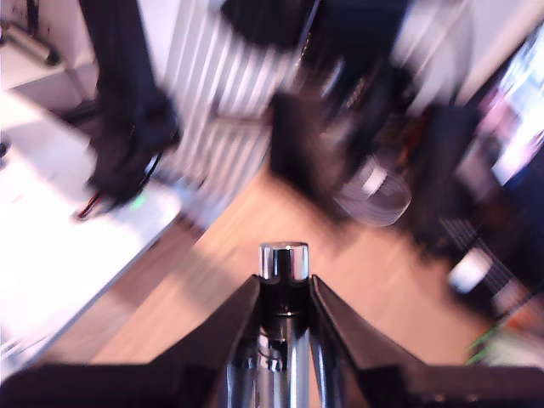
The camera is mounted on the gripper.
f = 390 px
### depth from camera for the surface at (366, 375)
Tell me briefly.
Close to 7.1 cm.

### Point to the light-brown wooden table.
(229, 263)

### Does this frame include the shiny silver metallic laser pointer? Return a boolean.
True

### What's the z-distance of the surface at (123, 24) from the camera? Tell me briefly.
I'd say 38.4 cm.

